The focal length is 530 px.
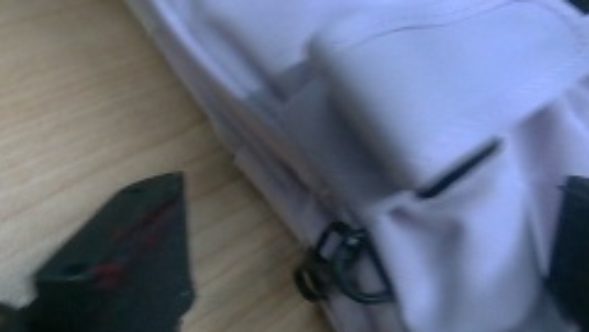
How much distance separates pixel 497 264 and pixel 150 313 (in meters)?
0.056

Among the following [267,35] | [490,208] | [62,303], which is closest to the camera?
[62,303]

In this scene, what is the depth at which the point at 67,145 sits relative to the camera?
134 millimetres

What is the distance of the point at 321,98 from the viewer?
8.9cm

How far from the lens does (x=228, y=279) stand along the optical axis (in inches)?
4.92

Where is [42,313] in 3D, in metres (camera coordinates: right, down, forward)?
(-0.030, 0.018, 0.065)

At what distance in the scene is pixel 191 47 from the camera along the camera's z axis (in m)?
0.125

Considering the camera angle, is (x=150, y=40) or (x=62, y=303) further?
(x=150, y=40)

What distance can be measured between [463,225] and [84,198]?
88 millimetres

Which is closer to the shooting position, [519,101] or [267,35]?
[519,101]

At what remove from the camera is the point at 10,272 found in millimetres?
116

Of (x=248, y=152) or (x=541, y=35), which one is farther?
(x=248, y=152)

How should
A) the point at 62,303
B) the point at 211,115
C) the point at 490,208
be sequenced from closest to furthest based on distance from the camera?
the point at 62,303 < the point at 490,208 < the point at 211,115

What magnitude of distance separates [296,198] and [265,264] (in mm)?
24

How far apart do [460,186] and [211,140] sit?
76 mm

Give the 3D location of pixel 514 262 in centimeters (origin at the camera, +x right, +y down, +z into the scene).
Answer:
(3.8, 1.7, 8.8)

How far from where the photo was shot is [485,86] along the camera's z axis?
89 mm

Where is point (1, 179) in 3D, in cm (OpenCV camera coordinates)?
(-6.8, 0.3, 12.6)

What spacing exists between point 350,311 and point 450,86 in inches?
2.13

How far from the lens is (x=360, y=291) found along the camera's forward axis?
0.091 metres

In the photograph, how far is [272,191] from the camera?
0.130 metres

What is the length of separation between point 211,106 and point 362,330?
67 millimetres

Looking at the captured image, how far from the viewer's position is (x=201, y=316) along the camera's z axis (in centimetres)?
11.9
